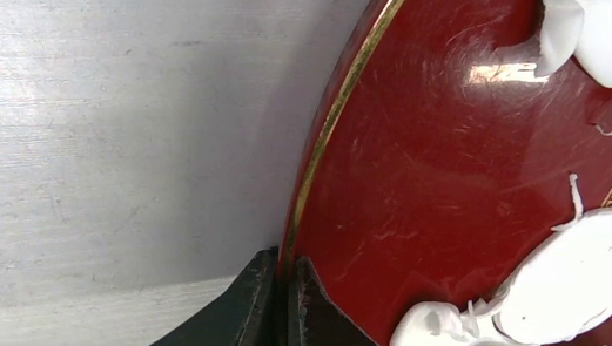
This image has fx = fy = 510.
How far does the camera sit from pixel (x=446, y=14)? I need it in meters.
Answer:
roughly 0.121 meters
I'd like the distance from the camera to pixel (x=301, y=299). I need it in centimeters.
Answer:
roughly 10.3 centimeters
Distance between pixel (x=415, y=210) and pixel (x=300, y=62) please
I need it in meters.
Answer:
roughly 0.057 meters
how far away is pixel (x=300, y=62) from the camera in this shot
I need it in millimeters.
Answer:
roughly 122 millimeters
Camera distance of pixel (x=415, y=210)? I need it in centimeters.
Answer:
roughly 15.0 centimeters
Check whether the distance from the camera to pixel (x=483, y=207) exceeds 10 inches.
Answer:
no
